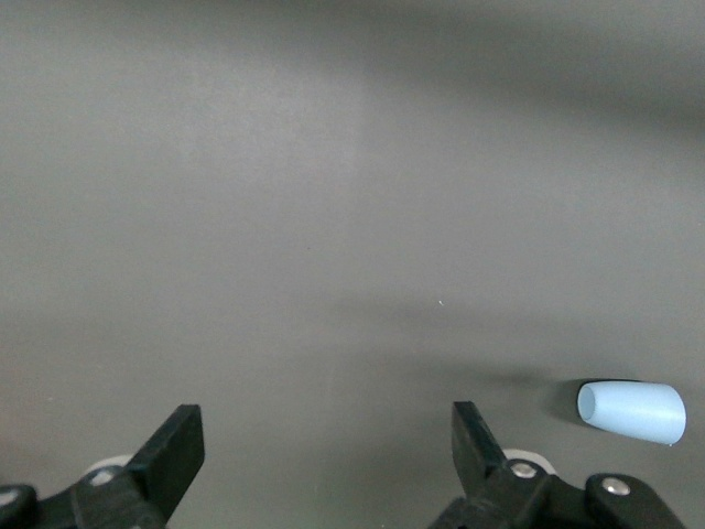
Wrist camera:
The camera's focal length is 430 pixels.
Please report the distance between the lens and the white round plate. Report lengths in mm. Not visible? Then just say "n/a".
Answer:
n/a
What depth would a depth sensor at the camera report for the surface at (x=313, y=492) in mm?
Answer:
618mm
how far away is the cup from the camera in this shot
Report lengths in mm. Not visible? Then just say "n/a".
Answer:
544mm
